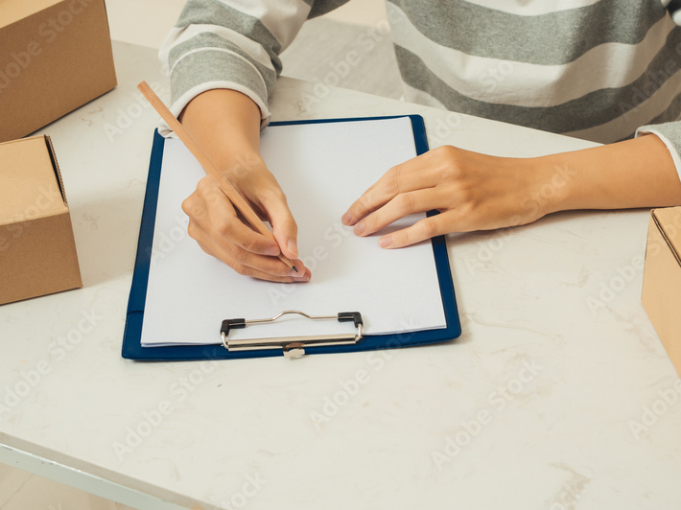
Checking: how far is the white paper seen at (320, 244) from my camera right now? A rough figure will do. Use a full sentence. From the lens, the white paper seen at (320, 244) is about 34 inches away.
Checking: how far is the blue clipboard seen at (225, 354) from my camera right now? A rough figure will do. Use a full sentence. From the lens, the blue clipboard seen at (225, 354) is about 31 inches away.
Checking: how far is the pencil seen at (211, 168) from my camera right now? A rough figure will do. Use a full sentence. From the lens, the pencil seen at (211, 168) is about 33 inches away.
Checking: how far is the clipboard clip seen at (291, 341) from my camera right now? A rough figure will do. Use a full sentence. From the lens, the clipboard clip seen at (291, 341) is about 31 inches away.
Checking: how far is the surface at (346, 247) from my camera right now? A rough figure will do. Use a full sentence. From the lens, the surface at (346, 247) is about 34 inches away.
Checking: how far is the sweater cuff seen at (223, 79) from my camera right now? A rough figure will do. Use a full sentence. From the lens, the sweater cuff seen at (223, 79) is about 37 inches away.
